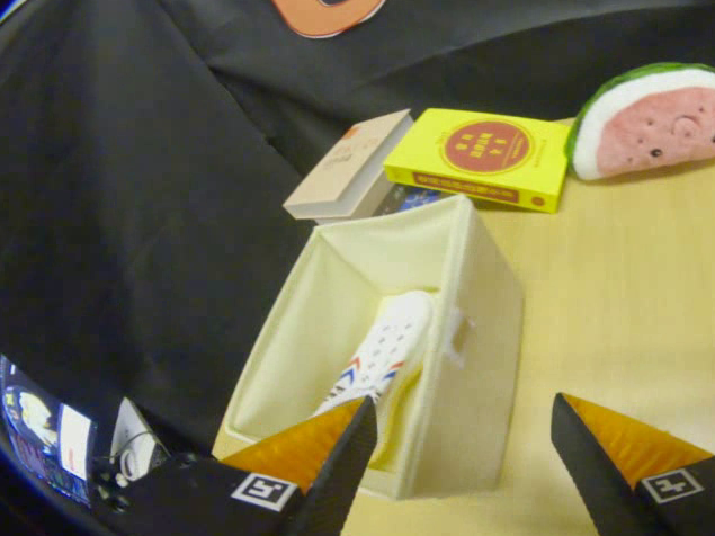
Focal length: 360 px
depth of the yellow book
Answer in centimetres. 46.4
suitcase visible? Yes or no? No
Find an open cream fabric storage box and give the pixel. (x=459, y=393)
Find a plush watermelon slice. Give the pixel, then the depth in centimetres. (x=668, y=121), 27.6 cm
